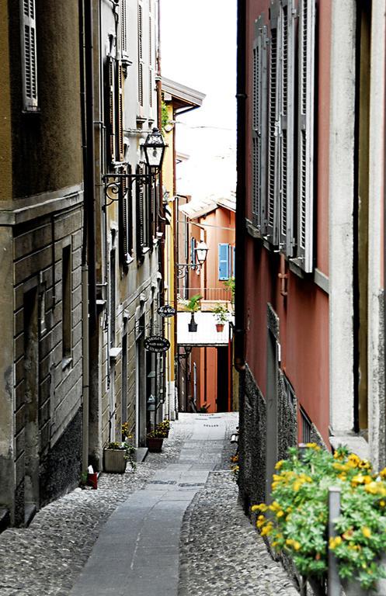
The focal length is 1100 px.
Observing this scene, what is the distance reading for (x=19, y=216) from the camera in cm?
1057

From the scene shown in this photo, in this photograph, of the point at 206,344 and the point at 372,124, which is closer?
the point at 372,124

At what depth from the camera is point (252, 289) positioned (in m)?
13.7

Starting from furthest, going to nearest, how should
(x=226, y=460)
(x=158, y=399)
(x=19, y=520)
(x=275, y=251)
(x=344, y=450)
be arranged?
(x=158, y=399), (x=226, y=460), (x=19, y=520), (x=275, y=251), (x=344, y=450)

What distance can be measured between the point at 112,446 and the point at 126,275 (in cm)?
479

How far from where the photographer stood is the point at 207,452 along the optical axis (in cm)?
2659

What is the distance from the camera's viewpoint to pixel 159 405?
31703 millimetres

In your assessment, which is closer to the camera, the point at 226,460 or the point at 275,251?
the point at 275,251

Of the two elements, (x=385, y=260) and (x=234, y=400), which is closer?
(x=385, y=260)

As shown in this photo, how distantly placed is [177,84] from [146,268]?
10.9 m

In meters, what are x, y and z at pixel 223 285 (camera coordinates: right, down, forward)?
(1.44, -0.61, 52.31)

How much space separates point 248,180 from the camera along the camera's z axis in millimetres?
14039

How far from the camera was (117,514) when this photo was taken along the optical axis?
546 inches

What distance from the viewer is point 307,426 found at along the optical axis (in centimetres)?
766

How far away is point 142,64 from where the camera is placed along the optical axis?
27.8 metres

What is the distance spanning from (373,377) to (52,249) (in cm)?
887

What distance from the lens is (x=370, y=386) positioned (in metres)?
5.00

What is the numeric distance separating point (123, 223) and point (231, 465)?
5.75 m

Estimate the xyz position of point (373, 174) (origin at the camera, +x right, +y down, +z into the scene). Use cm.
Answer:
(79, -54, 482)

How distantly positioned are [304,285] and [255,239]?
5.30 m

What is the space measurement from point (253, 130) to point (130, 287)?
1192cm

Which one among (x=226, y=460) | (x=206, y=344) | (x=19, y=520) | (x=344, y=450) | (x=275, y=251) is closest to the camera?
(x=344, y=450)

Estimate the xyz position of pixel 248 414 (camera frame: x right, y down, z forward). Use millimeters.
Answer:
(718, 1522, 14375)
